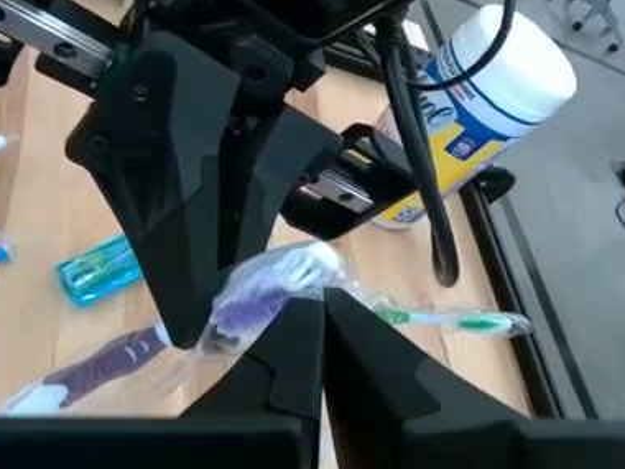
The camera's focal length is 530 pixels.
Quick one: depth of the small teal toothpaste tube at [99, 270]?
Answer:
361 mm.
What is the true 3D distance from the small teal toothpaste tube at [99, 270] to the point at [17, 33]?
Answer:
242 mm.
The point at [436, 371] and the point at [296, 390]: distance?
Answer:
20 mm.
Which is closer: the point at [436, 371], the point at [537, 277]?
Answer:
The point at [436, 371].
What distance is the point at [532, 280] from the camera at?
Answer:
2263 mm.
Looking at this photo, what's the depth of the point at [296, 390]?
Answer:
65 mm.
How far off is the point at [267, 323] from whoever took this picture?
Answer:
125 mm.
